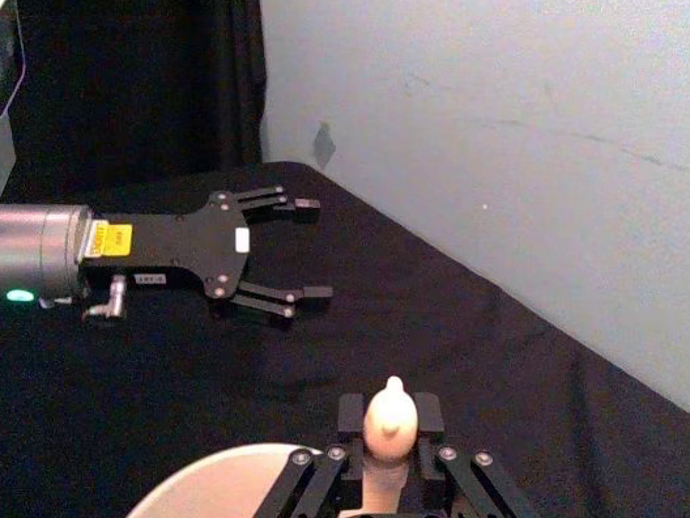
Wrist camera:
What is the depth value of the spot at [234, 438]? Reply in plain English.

The camera is separated from the spot at [234, 438] by 36cm.

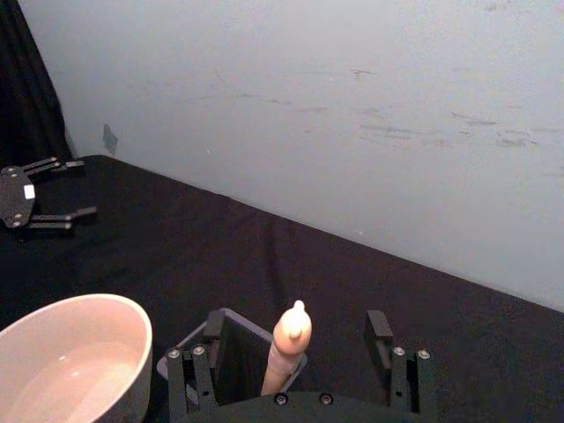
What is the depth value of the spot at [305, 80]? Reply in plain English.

The camera is separated from the spot at [305, 80] by 42cm.

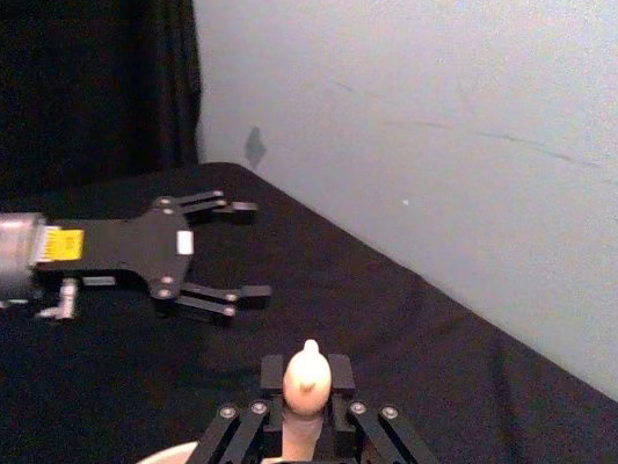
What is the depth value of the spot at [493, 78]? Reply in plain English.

The camera is separated from the spot at [493, 78] by 40cm.

